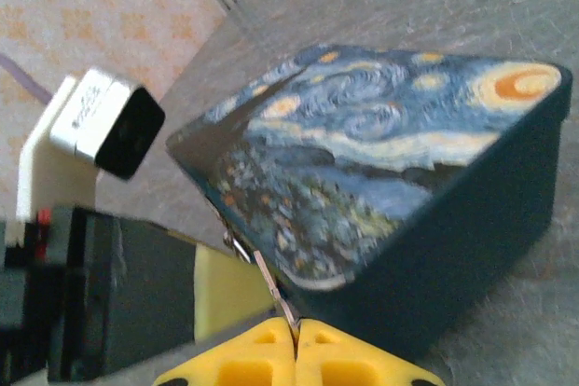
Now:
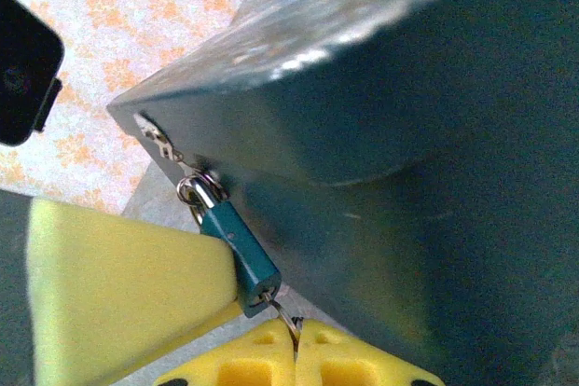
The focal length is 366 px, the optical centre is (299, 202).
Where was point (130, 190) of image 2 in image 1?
hidden
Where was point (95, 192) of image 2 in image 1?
hidden
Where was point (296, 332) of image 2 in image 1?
on the gripper
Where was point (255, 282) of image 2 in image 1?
moved
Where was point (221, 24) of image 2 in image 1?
[186, 52]
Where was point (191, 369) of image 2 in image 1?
on the gripper
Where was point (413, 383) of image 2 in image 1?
on the gripper
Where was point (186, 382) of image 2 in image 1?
on the gripper
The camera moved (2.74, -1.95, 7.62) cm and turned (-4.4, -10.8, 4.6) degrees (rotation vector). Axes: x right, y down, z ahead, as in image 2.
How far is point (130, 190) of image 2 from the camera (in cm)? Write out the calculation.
Match in image 1: hidden, so can't triangulate
Depth by eye: about 63.4 cm
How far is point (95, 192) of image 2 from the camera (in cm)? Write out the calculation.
Match in image 1: hidden, so can't triangulate
Depth by eye: about 60.5 cm
